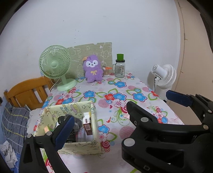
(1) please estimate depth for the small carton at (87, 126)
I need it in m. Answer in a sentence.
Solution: From the lens, the small carton at (87, 126) is about 0.224 meters away.
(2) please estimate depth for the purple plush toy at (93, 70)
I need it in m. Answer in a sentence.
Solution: From the lens, the purple plush toy at (93, 70) is about 0.578 meters away.
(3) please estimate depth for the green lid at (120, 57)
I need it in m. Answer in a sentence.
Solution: From the lens, the green lid at (120, 57) is about 0.563 meters away.
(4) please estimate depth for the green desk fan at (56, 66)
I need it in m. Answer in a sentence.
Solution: From the lens, the green desk fan at (56, 66) is about 0.395 meters away.
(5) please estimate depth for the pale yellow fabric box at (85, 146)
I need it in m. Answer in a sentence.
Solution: From the lens, the pale yellow fabric box at (85, 146) is about 0.155 meters away.
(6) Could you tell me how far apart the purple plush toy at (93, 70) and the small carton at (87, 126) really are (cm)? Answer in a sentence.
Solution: A straight line from the purple plush toy at (93, 70) to the small carton at (87, 126) would be 44.5 centimeters long.
